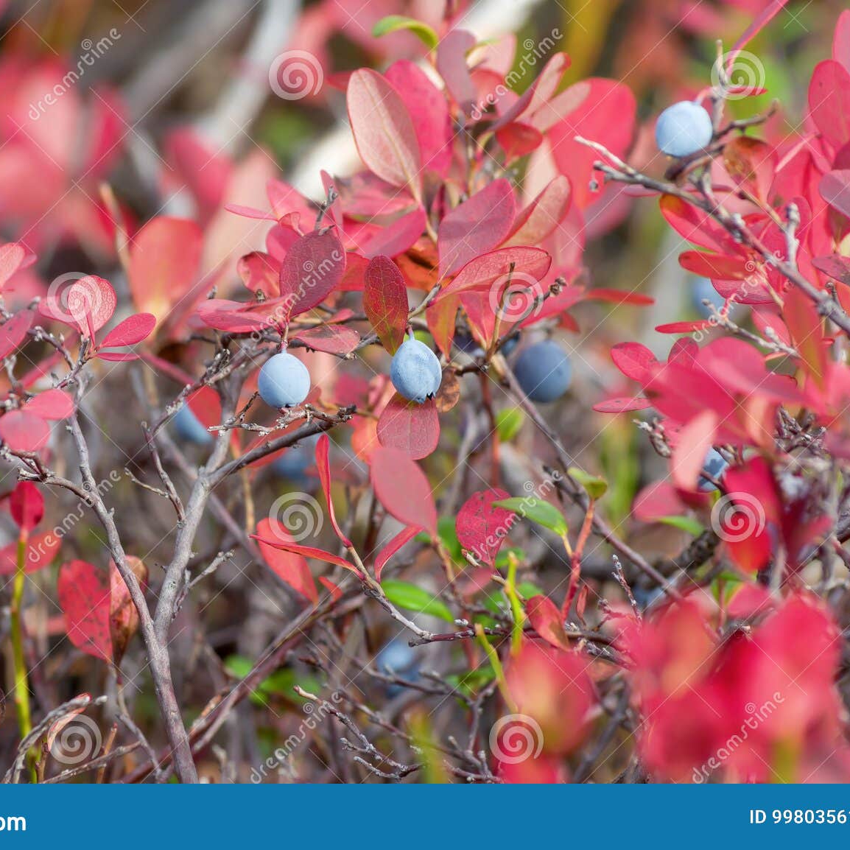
The green leaf seen at x=415, y=599 appears at a camera distance of 24.5 cm.
In this image, the depth of the pink leaf seen at x=383, y=130 is roughly 22.5 cm.
Measured from the camera, the closer of pixel x=724, y=726 and pixel x=472, y=99 is pixel x=724, y=726.
